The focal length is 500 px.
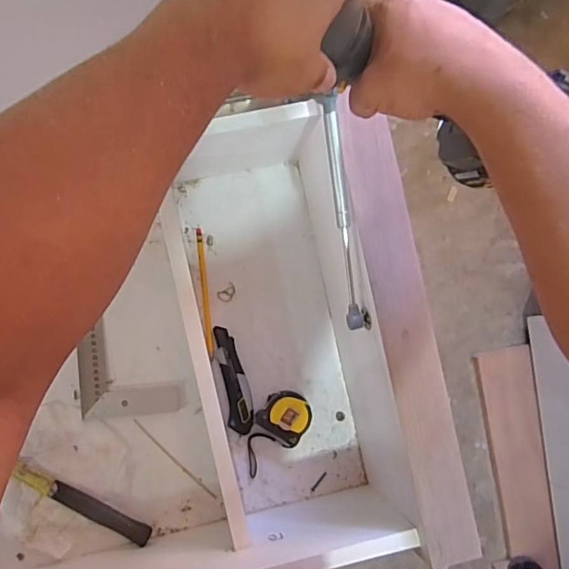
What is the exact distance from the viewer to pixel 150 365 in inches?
27.23

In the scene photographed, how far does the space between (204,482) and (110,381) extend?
197 millimetres

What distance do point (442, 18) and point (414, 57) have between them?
33 mm

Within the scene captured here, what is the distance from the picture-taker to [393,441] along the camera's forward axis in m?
0.71

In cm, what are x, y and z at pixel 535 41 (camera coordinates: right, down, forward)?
(68.9, -67.4, 154.0)

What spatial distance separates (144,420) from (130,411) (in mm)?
24

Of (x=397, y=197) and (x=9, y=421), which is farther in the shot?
(x=397, y=197)

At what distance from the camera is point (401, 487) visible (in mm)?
702

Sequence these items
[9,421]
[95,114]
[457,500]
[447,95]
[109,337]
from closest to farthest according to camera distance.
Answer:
1. [9,421]
2. [95,114]
3. [447,95]
4. [457,500]
5. [109,337]

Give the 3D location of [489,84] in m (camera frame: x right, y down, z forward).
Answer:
(0.117, -0.116, 0.318)

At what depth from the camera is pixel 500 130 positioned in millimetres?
316

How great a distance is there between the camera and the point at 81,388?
667 mm

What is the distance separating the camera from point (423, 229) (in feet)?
4.87

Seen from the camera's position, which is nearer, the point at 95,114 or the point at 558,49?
the point at 95,114

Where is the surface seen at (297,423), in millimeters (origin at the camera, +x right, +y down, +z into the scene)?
(13, 195, 688)

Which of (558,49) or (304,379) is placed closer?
(304,379)

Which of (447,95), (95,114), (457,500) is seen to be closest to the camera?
(95,114)

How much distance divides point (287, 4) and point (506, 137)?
147 millimetres

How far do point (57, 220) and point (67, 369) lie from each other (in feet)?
1.83

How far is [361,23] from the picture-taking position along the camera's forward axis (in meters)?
0.37

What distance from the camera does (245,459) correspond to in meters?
0.70

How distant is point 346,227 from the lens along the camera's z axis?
575 millimetres

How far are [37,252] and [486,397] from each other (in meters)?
1.45
